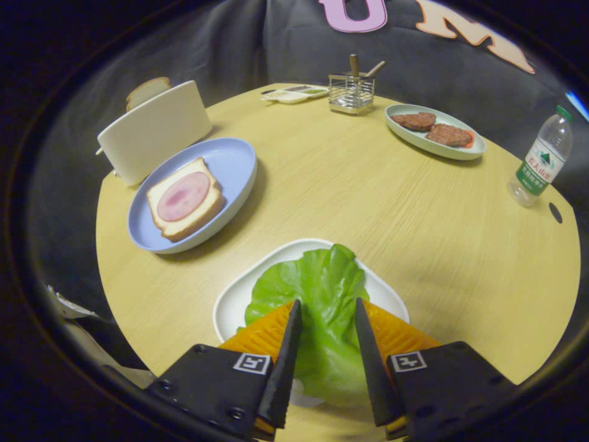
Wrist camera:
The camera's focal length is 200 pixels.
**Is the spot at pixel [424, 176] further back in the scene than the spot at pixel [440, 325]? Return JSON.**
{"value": true}

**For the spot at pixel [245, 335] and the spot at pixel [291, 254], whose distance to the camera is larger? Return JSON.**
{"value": "spot at pixel [291, 254]"}

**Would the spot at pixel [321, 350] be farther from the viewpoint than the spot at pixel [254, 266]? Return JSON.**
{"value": false}

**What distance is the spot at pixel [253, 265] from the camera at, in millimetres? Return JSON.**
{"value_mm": 186}

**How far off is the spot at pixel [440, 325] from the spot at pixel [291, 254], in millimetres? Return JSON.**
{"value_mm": 158}

